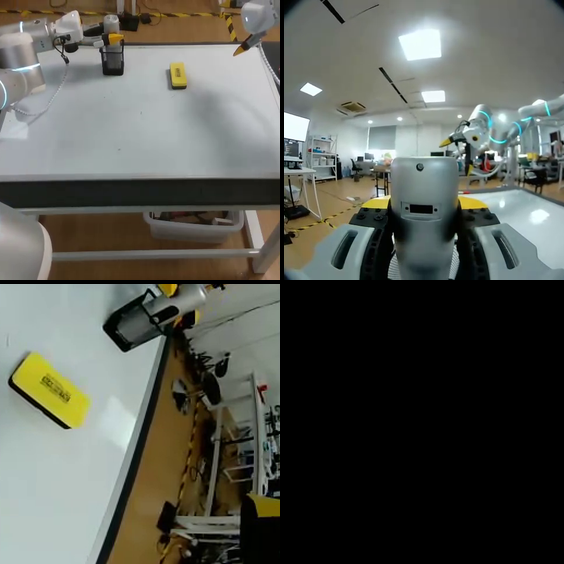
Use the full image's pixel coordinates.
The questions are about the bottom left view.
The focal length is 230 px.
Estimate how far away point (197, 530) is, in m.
1.554
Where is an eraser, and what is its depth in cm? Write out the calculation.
Pixel: (49, 390)
Opposite edges: (17, 364), (84, 420)
Size in pixels = √((84 − 17)² + (420 − 364)²) = 87 px
Actual size ≈ 11.6 cm
Depth = focal length × actual size ÷ size in pixels = 230 × 11.6 ÷ 87 = 30.7 cm
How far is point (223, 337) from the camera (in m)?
2.497
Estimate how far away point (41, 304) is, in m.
0.336
